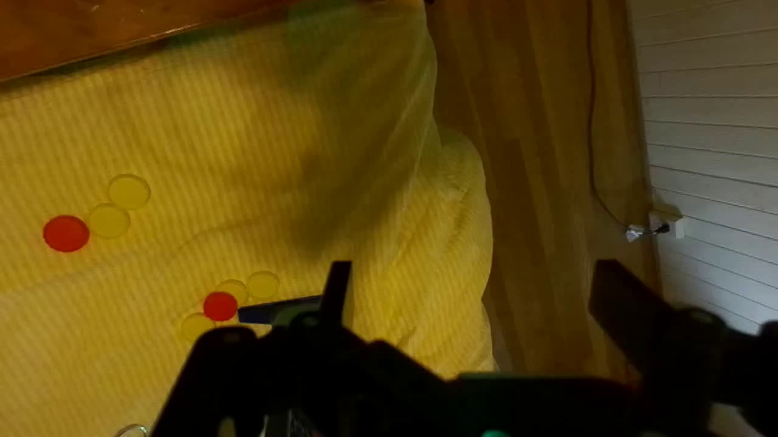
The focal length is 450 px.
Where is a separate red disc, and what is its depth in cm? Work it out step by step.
Location: (65, 233)
Edge pixels: (66, 215), (66, 252)
Span in the image = 252 - 215 = 37 px
Real span ≈ 3.4 cm
Distance from the camera = focal length * real span / span in the image = 450 * 3.4 / 37 = 41.4 cm
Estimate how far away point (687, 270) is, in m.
1.586
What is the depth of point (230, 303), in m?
0.450
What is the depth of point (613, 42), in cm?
136.3
